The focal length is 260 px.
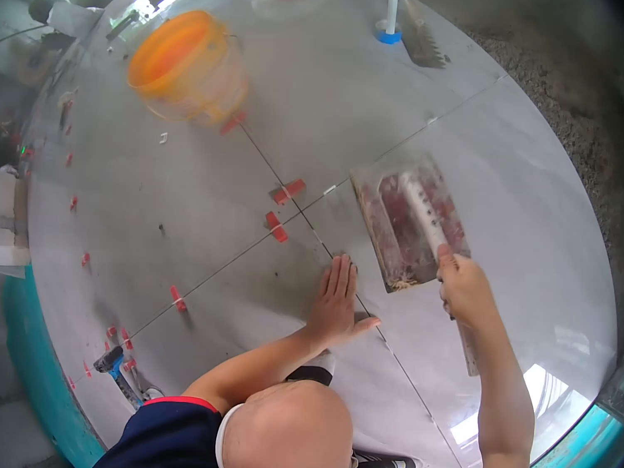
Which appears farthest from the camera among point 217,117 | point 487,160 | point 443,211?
point 217,117

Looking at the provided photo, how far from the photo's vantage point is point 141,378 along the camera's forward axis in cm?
57.4

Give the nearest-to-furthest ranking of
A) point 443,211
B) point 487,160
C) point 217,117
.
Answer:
point 443,211 < point 487,160 < point 217,117

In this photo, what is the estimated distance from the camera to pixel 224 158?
591 millimetres

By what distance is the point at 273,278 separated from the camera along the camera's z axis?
0.547 meters

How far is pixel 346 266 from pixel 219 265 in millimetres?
291

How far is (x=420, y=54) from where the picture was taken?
0.515 m

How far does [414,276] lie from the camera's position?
1.249 ft

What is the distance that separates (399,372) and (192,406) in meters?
0.445

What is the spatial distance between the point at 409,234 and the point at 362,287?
0.176 m

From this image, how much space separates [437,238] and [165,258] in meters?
0.632

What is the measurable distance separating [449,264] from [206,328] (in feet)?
1.776

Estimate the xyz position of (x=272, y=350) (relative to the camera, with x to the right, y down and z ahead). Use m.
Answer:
(-0.060, 0.184, 0.374)

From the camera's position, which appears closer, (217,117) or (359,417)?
(359,417)

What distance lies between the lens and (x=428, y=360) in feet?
1.539

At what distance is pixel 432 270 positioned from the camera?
0.388 meters

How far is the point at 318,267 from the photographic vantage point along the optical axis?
0.536m

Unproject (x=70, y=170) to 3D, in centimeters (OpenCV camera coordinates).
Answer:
(-106.4, -29.7, 73.2)

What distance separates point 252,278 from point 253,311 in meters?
0.077

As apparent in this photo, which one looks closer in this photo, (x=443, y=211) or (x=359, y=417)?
(x=443, y=211)

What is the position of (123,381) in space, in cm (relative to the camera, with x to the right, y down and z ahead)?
(-52.9, 42.0, 49.0)

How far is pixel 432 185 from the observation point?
388 mm

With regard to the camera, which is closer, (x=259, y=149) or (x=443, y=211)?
(x=443, y=211)
